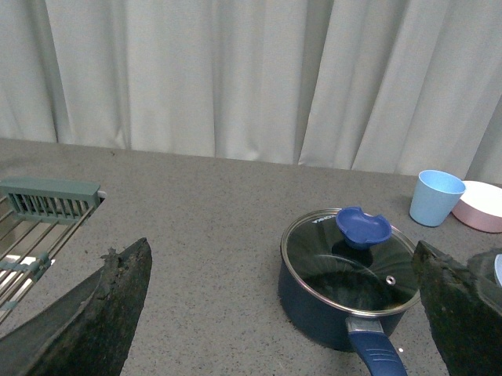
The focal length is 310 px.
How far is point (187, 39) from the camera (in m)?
0.601
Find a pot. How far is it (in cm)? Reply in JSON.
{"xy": [318, 293], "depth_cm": 32.3}
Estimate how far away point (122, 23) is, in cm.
60.6
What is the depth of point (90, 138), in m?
0.744
